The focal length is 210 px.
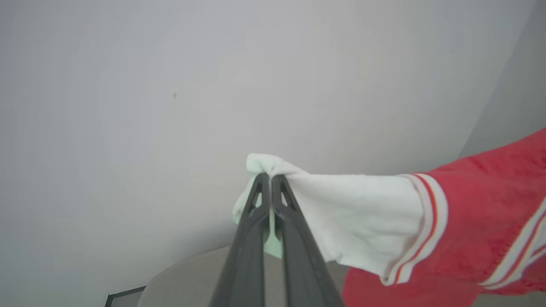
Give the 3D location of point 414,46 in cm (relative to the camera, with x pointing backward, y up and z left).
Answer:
(-38.9, 19.1, -27.3)

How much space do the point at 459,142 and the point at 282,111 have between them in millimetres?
572

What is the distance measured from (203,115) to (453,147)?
71.0 centimetres

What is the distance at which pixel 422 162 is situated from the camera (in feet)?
2.041

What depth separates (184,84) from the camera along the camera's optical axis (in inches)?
13.14

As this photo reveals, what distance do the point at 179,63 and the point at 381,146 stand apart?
1.622ft

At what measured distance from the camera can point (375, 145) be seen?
20.79 inches

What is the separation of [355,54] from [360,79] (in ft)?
0.177

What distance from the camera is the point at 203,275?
0.439 meters

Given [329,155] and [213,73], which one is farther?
[329,155]

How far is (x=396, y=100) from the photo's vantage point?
45.6 centimetres

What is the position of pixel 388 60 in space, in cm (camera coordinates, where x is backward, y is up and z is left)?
(-39.1, 16.4, -22.3)

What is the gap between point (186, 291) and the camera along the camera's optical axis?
41.7cm

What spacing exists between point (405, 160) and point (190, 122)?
0.583m

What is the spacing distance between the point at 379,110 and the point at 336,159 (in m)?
0.151

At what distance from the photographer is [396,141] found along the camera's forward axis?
537 mm

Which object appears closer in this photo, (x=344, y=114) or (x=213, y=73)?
(x=213, y=73)

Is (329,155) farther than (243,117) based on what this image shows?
Yes

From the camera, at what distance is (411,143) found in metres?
0.557

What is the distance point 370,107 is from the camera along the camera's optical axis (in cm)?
45.2

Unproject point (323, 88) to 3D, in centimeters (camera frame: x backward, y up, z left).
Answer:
(-39.8, 11.1, -9.9)
